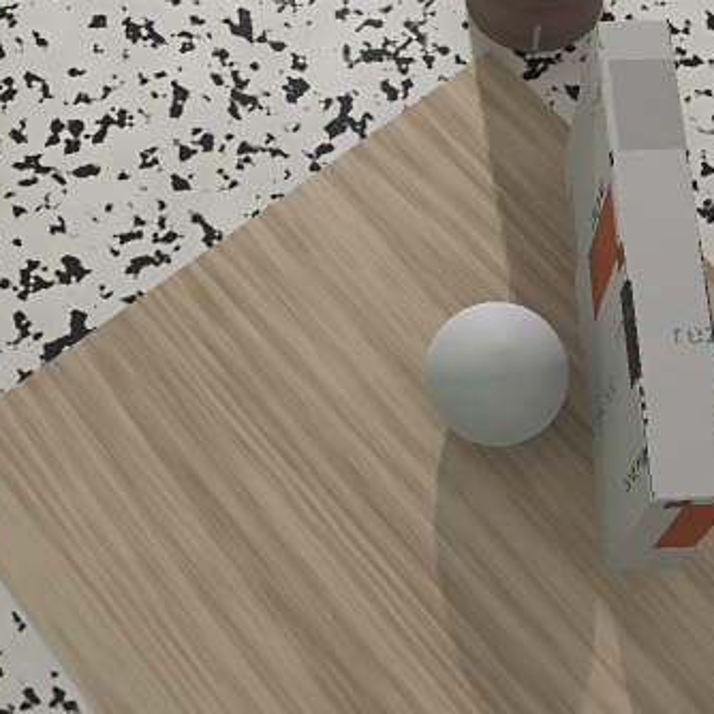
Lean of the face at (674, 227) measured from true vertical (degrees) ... 90
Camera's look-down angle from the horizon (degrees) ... 68
